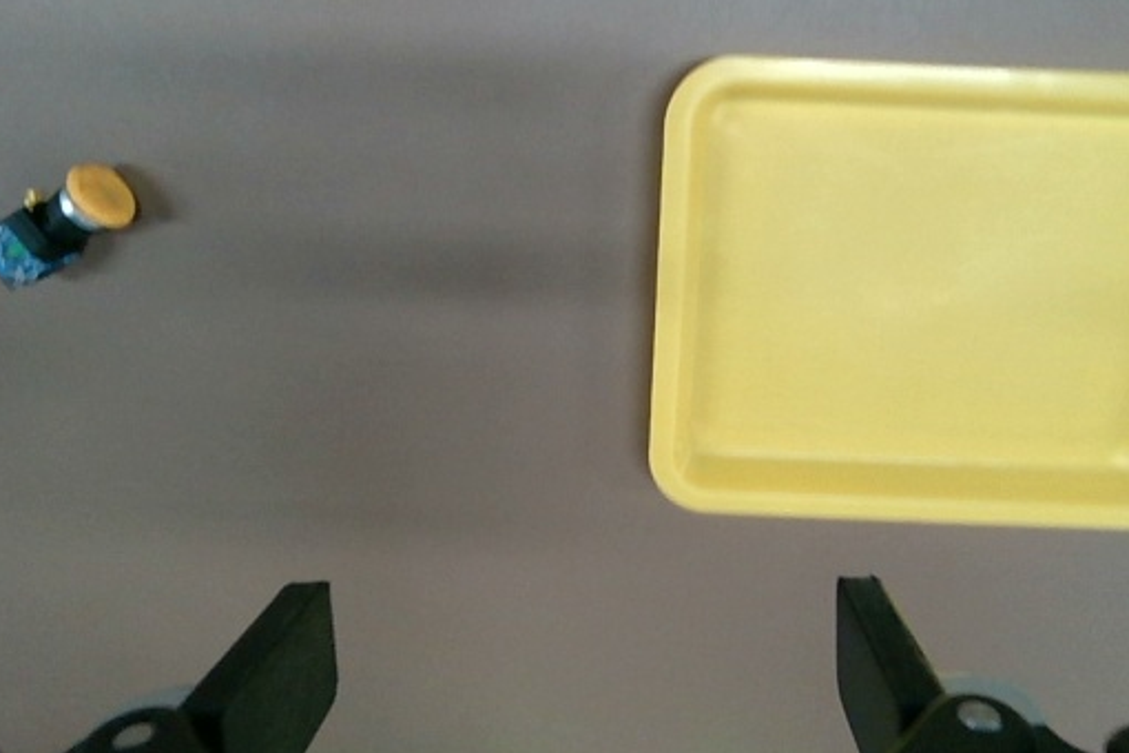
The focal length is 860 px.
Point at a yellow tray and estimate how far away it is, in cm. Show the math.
Pixel: (959, 295)
Edge pixels: (966, 521), (986, 69)
Size in the image = √((986 − 966)² + (521 − 69)²) = 452 px
Physical size ≈ 26.3 cm
Distance = focal length × physical size / size in the image = 860 × 26.3 / 452 = 50.0 cm
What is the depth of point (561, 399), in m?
0.521
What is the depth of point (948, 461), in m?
0.530
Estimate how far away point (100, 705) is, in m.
0.600
